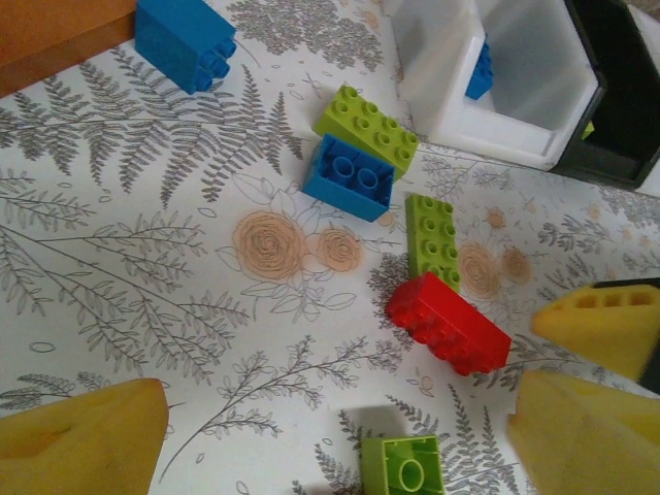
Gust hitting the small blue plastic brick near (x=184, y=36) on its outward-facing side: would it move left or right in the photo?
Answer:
right
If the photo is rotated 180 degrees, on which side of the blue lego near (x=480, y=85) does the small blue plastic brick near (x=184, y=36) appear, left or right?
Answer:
right
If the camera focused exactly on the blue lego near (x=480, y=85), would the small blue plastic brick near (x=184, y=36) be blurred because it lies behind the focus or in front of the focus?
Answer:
in front of the focus
